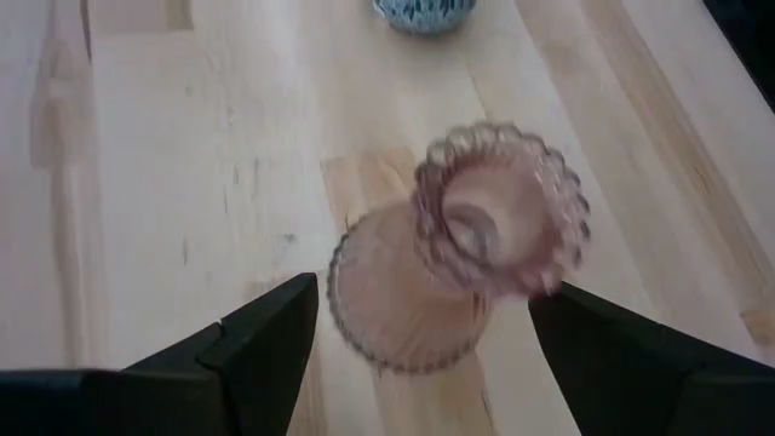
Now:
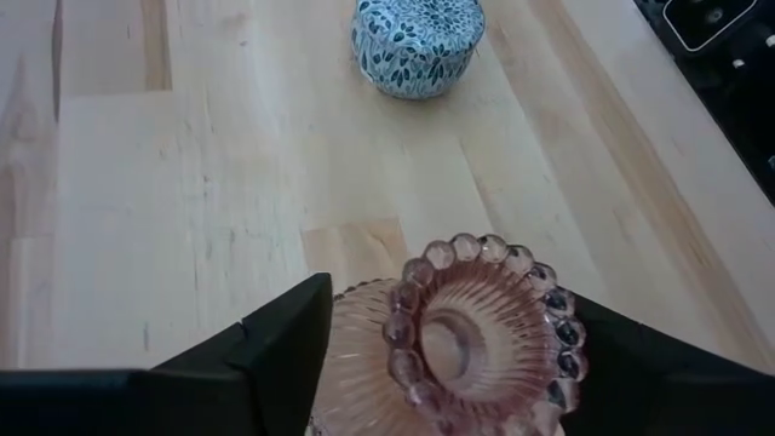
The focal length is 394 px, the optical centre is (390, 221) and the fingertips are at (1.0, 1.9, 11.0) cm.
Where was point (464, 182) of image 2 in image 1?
[474, 113]
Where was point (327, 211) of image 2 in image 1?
[343, 141]
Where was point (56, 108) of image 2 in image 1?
[88, 46]
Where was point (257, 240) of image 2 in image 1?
[279, 167]
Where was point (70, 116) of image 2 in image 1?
[103, 56]
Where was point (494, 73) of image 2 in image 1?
[506, 5]
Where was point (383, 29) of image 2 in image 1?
out of view
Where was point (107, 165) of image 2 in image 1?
[139, 100]
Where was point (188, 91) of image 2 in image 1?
[209, 31]
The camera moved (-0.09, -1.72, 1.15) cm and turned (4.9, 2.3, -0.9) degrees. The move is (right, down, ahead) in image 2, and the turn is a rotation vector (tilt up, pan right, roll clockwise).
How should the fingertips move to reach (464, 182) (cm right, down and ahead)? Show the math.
In image 1: (474, 113)
Lens distortion: small
With the camera's turn undone = (474, 113) rotated by (-4.9, -2.3, 0.9) degrees = (458, 150)
Disparity in y = 150 - 182 = -32 px
Pixels from centre = 150 - 221 = -71 px
Depth = (focal length * move down - pixels from centre * move ahead) / disparity = (394 * (-1.72) - (-71) * 1.15) / (-32) = (-677.68 - (-81.65)) / (-32) = -596.03 / (-32) = 18.6 cm
Right of the camera = (x - centre x) * depth / focal length = (464 - 390) * 18.6 / 394 = 3.5 cm
Down from the camera = (y - centre y) * depth / focal length = (182 - 221) * 18.6 / 394 = -1.8 cm
Offset = (right, down, depth) - fingertips = (3.5, -1.8, 18.6) - (1.0, 1.9, 11.0) = (2.5, -3.7, 7.6) cm
Between the fingers? no
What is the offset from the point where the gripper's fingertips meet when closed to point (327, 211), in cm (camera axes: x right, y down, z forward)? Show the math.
In image 1: (343, 141)
Lens distortion: small
With the camera's turn undone = (343, 141) rotated by (-4.9, -2.3, 0.9) degrees = (329, 174)
Disparity in y = 174 - 211 = -37 px
Pixels from centre = 174 - 221 = -47 px
Depth = (focal length * move down - pixels from centre * move ahead) / disparity = (394 * (-1.72) - (-47) * 1.15) / (-37) = (-677.68 - (-54.05)) / (-37) = -623.63 / (-37) = 16.9 cm
Right of the camera = (x - centre x) * depth / focal length = (327 - 390) * 16.9 / 394 = -2.7 cm
Down from the camera = (y - centre y) * depth / focal length = (211 - 221) * 16.9 / 394 = -0.4 cm
Offset = (right, down, depth) - fingertips = (-2.7, -0.4, 16.9) - (1.0, 1.9, 11.0) = (-3.7, -2.3, 5.9) cm
Between the fingers? no
